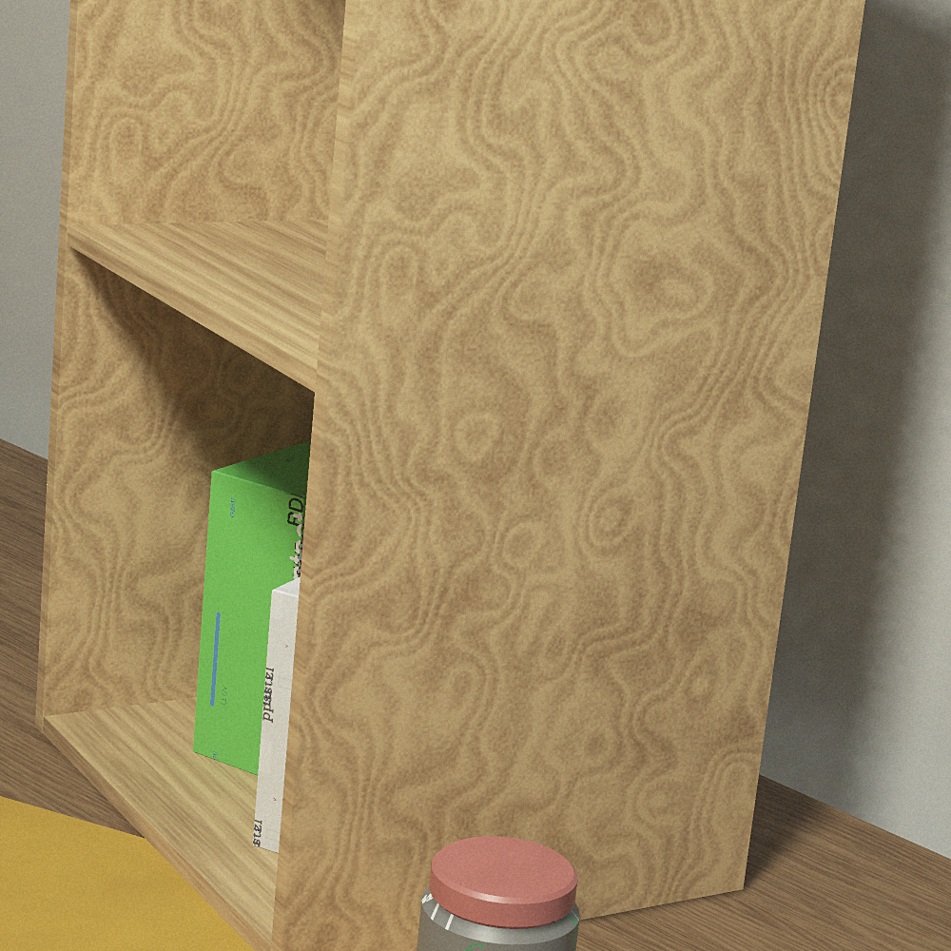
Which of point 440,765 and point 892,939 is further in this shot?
point 892,939

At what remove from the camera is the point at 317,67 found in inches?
58.17

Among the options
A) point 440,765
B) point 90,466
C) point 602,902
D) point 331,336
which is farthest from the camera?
point 90,466

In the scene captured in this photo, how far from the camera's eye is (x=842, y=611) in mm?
1605

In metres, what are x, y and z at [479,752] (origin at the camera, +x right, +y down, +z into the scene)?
(0.002, 0.138, 1.283)

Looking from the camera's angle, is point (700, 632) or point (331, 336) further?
point (700, 632)

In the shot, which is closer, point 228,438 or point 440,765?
point 440,765

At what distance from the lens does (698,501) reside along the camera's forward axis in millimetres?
1306

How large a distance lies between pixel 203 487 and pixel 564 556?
1.062 ft

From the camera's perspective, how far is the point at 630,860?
1356 millimetres

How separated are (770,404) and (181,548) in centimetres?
39.7

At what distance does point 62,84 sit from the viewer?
6.839 feet

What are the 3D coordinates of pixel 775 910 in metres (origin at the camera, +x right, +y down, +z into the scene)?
(0.162, 0.234, 1.388)

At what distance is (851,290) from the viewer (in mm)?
1564

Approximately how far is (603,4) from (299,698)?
13.95 inches

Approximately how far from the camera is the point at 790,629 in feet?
5.37

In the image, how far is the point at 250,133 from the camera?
146.8 cm

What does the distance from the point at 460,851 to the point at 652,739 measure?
0.21m

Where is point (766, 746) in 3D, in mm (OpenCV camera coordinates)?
(188, 175, 1664)

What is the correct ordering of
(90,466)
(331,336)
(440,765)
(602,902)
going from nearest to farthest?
1. (331,336)
2. (440,765)
3. (602,902)
4. (90,466)

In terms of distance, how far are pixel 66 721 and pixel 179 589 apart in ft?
0.34

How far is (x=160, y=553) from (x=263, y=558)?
117mm

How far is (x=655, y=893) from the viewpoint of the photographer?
1373mm
